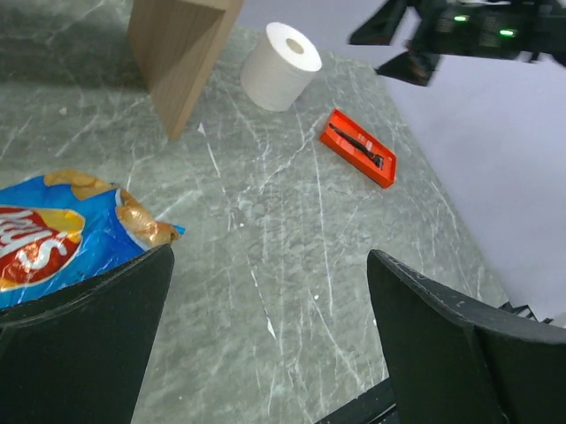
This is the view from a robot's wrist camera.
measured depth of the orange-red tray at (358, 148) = 70cm
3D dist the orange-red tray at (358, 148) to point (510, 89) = 39cm
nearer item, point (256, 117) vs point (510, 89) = point (256, 117)
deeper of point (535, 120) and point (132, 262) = point (535, 120)
